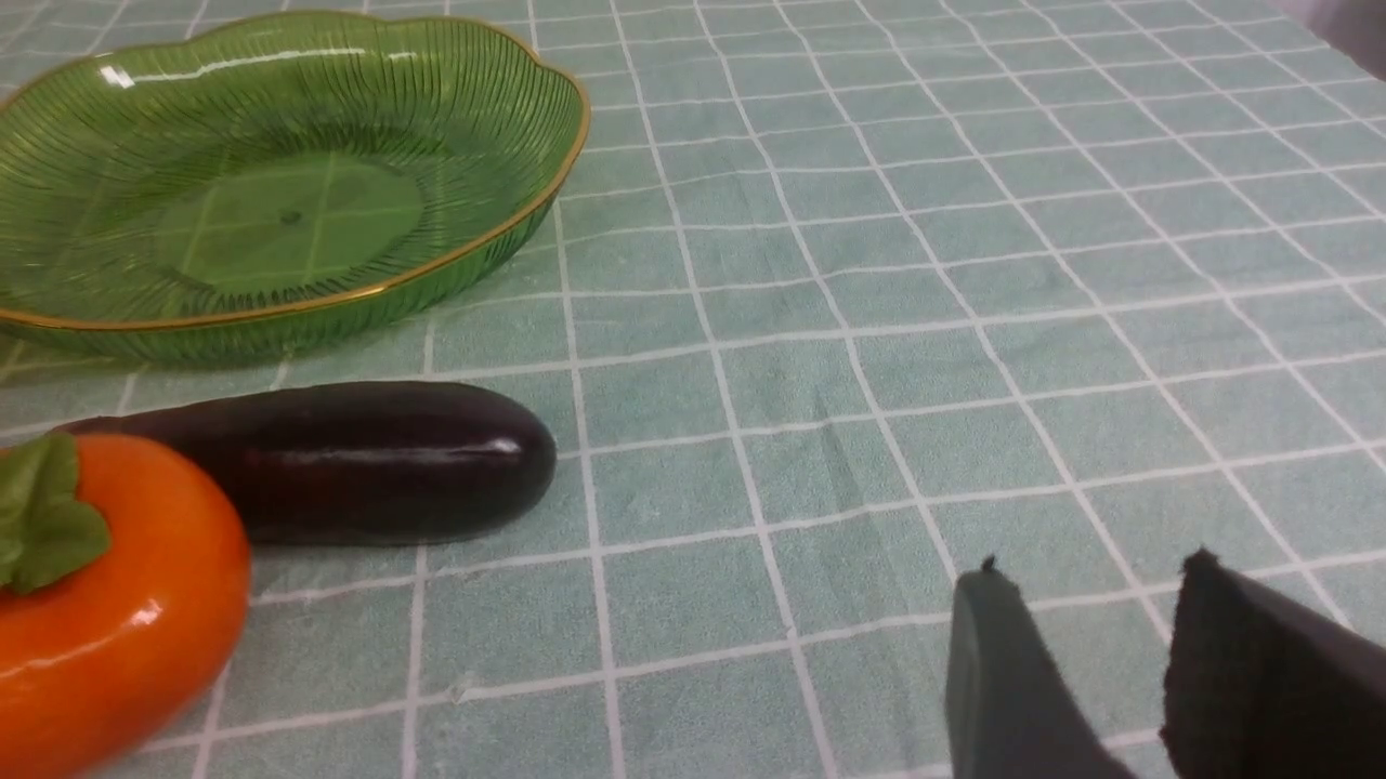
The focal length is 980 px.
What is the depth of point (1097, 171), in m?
0.442
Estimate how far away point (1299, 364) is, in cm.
34.2
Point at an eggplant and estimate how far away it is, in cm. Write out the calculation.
Pixel: (357, 460)
Edge pixels: (304, 387), (304, 545)
Size in pixels = 545 − 387 = 158 px
True size ≈ 4.4 cm
Depth = focal length × true size ÷ size in pixels = 980 × 4.4 ÷ 158 = 27.3 cm
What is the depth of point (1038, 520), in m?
0.289
